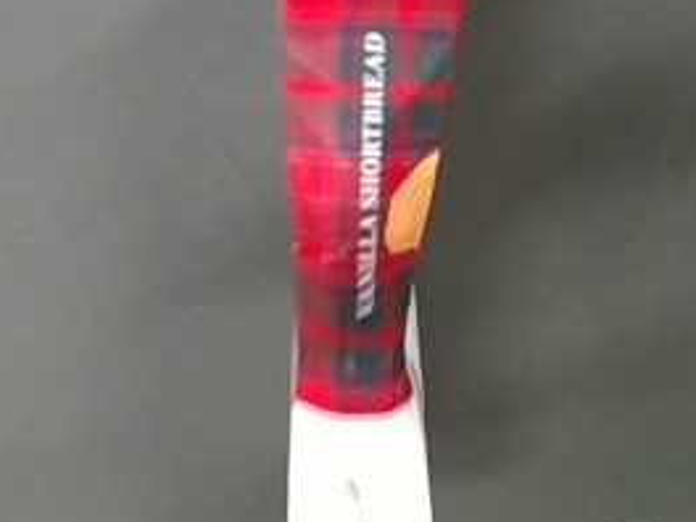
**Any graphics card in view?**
No.

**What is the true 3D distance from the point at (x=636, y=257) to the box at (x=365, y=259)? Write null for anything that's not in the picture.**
~15.9 centimetres.

